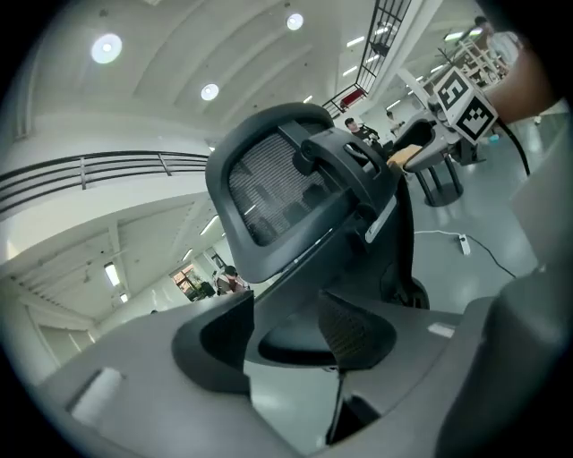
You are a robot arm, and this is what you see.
The z-distance from the camera to point [182, 159] is 8 feet.
The photo places point [166, 203] at a depth of 5 feet.
The depth at point [182, 190] is 6 feet.
Going straight from point [190, 213] to point [182, 159] covers 4 feet.
Of point [183, 170] and point [179, 182], the one with the larger depth is point [183, 170].
By my estimate, point [166, 222] is 8 feet from the camera.
distance from point [166, 222] to point [182, 190] is roughly 4 feet
